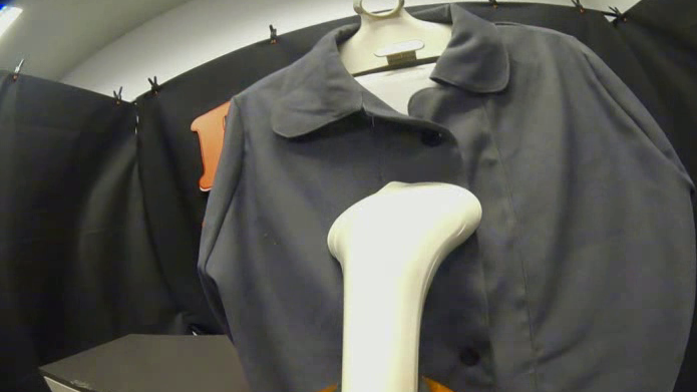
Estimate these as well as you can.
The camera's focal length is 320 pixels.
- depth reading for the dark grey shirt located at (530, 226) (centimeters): 22
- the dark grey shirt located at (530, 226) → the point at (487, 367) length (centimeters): 13
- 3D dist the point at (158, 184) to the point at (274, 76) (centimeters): 92
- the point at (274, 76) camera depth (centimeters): 34
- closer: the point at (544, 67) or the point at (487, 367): point at (487, 367)
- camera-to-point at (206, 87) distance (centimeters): 104
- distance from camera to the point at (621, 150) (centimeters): 20
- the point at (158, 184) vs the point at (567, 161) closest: point at (567, 161)
